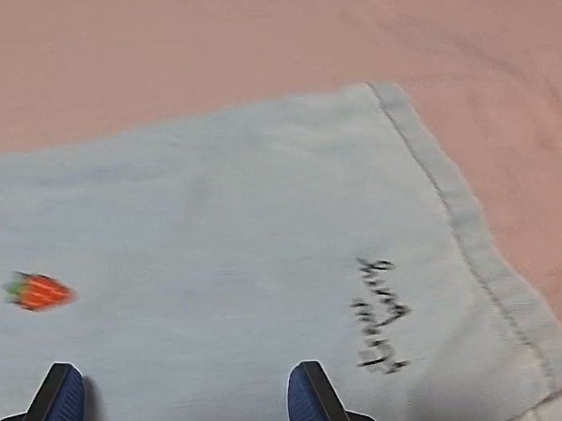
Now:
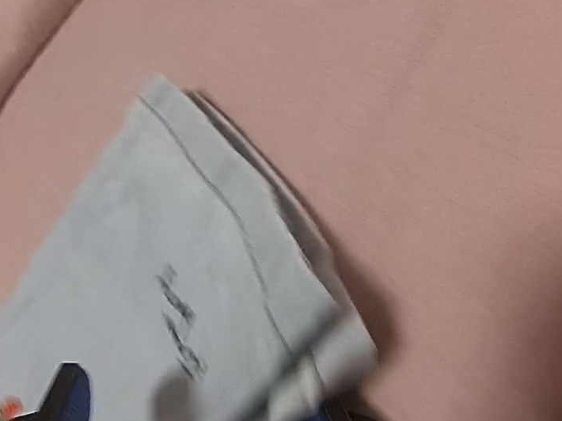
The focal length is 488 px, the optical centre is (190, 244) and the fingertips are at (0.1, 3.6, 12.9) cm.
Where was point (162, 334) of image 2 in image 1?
[344, 308]
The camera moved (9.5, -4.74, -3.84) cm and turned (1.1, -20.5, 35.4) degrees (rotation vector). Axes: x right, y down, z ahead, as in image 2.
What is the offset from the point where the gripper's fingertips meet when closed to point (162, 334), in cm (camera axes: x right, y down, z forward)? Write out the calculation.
Same point in image 1: (344, 308)
Lens distortion: small
Corrected for the turn = (344, 308) rotated by (-1.1, 20.5, -35.4) degrees = (574, 148)
Disparity in x = 574 − 162 = 412 px
Pixels from centre = 574 − 190 = 384 px
Depth = (focal length × move right − pixels from centre × move ahead) ÷ disparity = (488 × 9.5 − 384 × (-3.84)) ÷ 412 = (4636 − (-1474.56)) ÷ 412 = 6110.56 ÷ 412 = 14.8 cm
Right of the camera = (x − centre x) × depth ÷ focal length = (162 − 190) × 14.8 ÷ 488 = -0.8 cm
Down from the camera = (y − centre y) × depth ÷ focal length = (334 − 244) × 14.8 ÷ 488 = 2.7 cm
Offset = (right, down, depth) − fingertips = (-0.8, 2.7, 14.8) − (0.1, 3.6, 12.9) = (-0.9, -0.9, 1.9) cm
Would the fingertips close on that exact spot? no
